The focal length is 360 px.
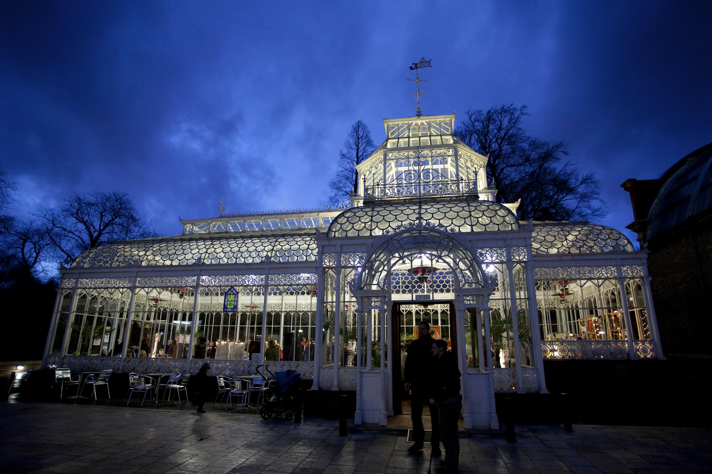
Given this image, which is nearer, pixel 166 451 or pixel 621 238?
pixel 166 451

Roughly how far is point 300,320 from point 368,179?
6097mm

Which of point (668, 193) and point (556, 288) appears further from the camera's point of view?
point (668, 193)

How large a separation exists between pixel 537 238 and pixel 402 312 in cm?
493

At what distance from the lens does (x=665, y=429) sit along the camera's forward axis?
721cm

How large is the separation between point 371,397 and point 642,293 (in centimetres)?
1283

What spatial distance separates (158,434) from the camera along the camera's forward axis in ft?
22.9

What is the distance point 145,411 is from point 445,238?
29.2 feet

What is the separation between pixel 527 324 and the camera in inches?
353

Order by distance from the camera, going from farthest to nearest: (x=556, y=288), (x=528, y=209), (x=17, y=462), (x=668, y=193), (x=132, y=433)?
(x=528, y=209)
(x=668, y=193)
(x=556, y=288)
(x=132, y=433)
(x=17, y=462)

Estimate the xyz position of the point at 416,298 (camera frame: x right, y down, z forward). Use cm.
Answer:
(161, 165, 948)

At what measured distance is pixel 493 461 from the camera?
17.9 feet

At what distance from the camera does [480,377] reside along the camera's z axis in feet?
24.6

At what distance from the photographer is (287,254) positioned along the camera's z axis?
11.8 meters

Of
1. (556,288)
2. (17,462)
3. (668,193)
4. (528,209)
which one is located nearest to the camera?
(17,462)

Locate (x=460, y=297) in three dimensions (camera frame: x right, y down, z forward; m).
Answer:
(2.36, 1.36, 8.05)

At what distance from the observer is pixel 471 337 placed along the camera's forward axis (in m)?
9.97

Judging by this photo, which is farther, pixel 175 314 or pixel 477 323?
pixel 175 314

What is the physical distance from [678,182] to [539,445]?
16.3 meters

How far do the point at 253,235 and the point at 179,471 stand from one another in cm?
886

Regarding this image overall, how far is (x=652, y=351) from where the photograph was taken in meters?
9.60

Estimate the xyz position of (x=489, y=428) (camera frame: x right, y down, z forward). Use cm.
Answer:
(270, 386, 721)

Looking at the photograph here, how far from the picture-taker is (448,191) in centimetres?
1160
